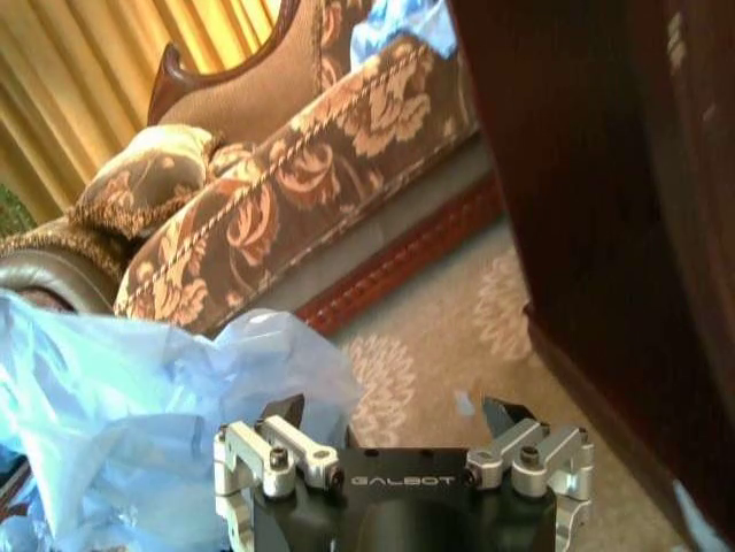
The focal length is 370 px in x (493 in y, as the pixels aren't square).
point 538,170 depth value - 22.6 inches.
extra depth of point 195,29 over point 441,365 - 52.1 inches.
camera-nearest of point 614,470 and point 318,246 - Point 614,470.
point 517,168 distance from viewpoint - 22.8 inches.
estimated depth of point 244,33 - 85.8 inches.
